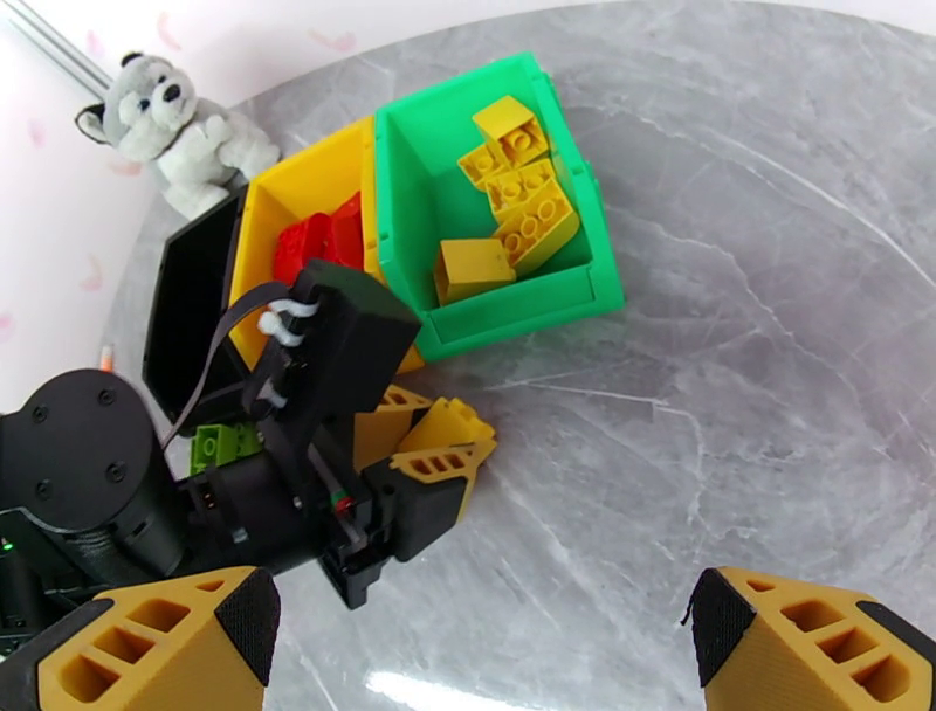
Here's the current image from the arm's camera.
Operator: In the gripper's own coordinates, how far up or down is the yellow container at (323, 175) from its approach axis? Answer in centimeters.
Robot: 4.9 cm up
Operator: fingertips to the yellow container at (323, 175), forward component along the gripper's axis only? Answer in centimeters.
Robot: approximately 32.2 cm
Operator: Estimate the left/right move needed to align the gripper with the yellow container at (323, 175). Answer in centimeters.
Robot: 12.4 cm left
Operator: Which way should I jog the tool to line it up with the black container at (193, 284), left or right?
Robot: left
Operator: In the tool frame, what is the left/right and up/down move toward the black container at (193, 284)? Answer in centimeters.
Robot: 27.2 cm left and 3.8 cm down
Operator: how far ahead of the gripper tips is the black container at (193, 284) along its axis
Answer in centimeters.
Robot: approximately 33.3 cm
